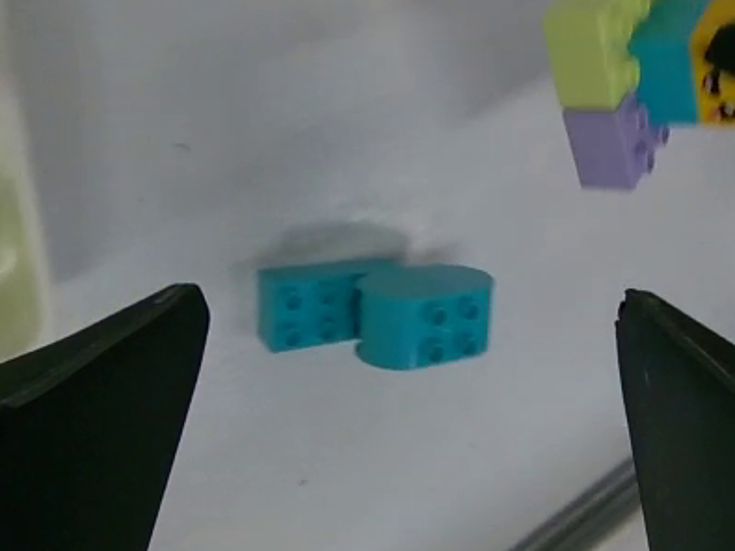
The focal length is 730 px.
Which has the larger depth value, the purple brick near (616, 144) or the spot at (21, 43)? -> It would be the spot at (21, 43).
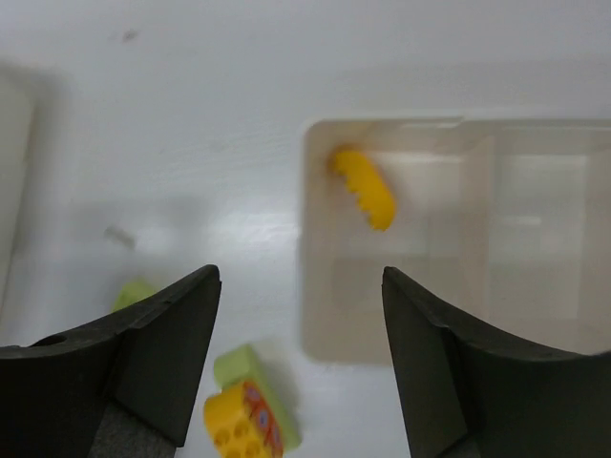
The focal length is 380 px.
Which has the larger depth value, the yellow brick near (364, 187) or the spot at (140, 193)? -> It would be the spot at (140, 193).
